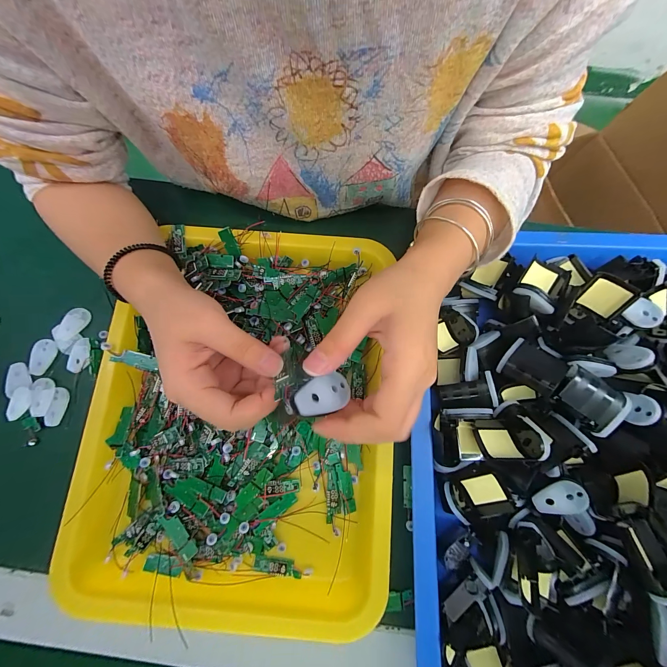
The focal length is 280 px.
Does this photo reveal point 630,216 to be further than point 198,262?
Yes

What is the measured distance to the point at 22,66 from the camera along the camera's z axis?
0.532 feet

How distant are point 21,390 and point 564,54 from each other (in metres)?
0.509

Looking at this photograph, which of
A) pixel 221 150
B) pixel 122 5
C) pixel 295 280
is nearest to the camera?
pixel 122 5

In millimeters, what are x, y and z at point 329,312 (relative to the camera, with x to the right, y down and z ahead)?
(-4, -21, 276)

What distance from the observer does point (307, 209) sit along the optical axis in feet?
0.935

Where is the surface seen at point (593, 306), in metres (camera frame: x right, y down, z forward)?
(0.215, -0.022, 0.233)

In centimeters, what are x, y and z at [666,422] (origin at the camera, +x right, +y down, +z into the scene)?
(23.2, 6.2, 19.6)

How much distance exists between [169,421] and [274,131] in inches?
9.86

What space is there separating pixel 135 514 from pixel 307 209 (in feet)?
1.062

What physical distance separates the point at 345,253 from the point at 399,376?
0.167 m

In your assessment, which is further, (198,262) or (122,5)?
(198,262)

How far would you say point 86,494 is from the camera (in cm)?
23.2

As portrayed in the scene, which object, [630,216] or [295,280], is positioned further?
[630,216]

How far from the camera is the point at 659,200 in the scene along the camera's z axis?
25.03 inches

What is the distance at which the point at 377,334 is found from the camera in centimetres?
16.3

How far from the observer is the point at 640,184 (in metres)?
0.663

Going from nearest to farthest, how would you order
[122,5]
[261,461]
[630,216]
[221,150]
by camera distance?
[122,5] → [221,150] → [261,461] → [630,216]

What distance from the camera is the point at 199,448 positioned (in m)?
0.248

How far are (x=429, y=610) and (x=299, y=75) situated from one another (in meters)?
0.373

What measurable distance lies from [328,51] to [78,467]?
35.2 cm

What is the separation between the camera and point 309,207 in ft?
0.927

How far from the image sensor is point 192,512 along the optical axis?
0.241m
